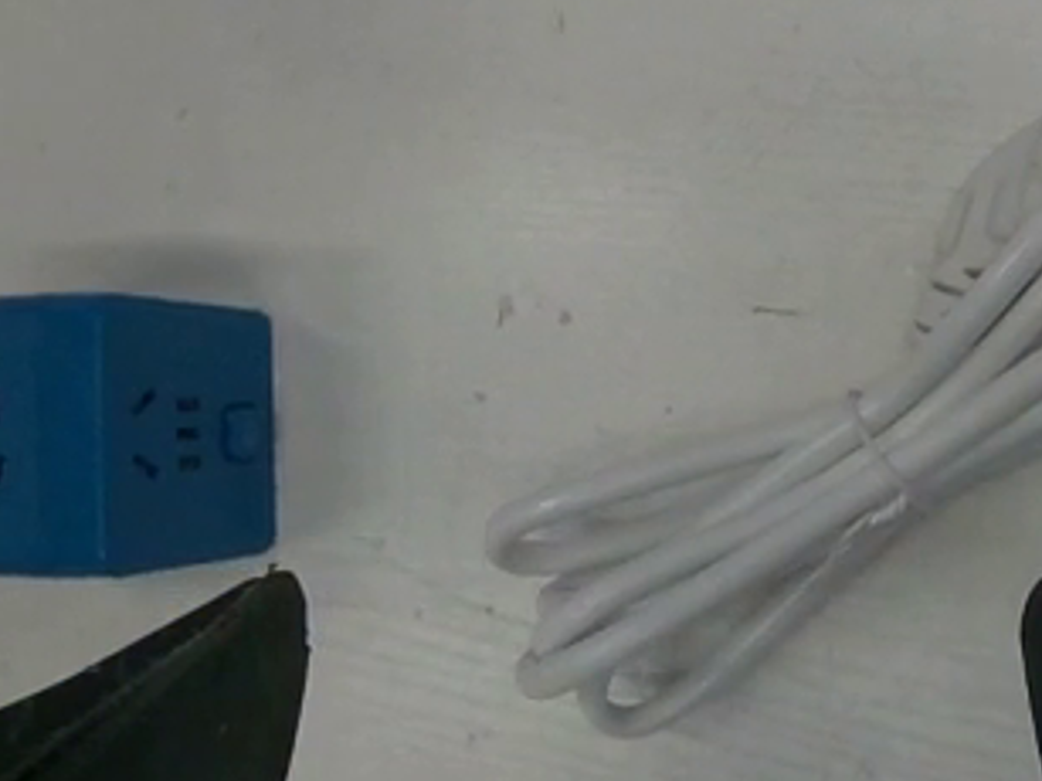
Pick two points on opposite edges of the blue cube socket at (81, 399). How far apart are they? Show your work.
Physical size ≈ 5.6 cm
Endpoints: (81, 297), (81, 575)
Size in the image = 575 - 297 = 278 px
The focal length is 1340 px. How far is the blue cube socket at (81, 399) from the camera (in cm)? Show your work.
Distance from the camera = focal length · physical size / size in the image = 1340 · 5.6 / 278 = 27.0 cm
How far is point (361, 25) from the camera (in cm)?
31.3
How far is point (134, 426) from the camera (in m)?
0.276
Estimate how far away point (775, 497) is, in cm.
25.5
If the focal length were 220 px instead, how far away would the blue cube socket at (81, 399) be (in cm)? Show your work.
Distance from the camera = focal length · physical size / size in the image = 220 · 5.6 / 278 = 4.4 cm
